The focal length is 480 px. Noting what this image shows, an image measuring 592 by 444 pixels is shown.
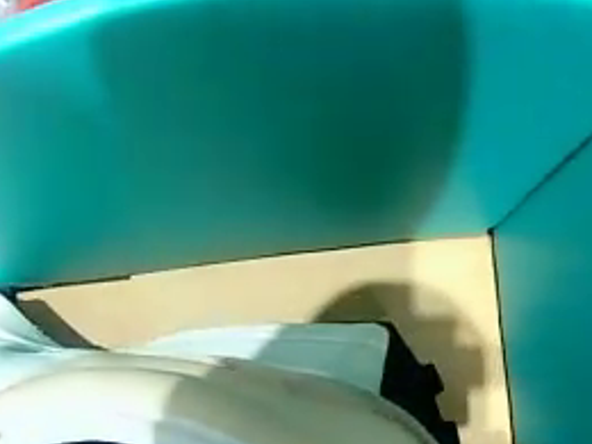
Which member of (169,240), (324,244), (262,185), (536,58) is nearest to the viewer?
(536,58)

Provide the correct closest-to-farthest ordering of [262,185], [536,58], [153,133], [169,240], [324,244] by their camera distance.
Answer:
[536,58], [153,133], [262,185], [169,240], [324,244]

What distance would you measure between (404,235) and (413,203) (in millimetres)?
31

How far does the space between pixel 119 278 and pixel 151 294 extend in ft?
0.056

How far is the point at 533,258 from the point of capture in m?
0.135

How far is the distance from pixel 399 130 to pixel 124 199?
7.0cm

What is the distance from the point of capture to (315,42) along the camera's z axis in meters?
0.069

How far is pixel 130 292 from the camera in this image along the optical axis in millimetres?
187

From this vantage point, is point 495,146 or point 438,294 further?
point 438,294

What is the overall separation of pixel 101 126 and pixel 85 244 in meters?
0.073

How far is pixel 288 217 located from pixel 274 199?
1.7 cm

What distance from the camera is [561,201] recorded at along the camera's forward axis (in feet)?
0.376

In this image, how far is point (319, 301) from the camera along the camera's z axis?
0.583ft

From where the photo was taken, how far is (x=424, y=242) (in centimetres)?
17.9

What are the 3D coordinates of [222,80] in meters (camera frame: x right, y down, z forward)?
(-0.013, -0.023, 0.077)

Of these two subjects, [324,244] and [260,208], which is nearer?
[260,208]

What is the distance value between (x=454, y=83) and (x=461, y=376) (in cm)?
12.4

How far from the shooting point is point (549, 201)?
122mm

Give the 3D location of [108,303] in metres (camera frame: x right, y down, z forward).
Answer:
(-0.079, 0.029, 0.188)

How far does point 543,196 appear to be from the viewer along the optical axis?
0.414ft

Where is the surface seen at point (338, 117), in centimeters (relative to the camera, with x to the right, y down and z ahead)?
(0.7, -2.0, 9.1)

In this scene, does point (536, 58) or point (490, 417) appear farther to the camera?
point (490, 417)

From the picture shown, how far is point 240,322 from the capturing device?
17.9 cm
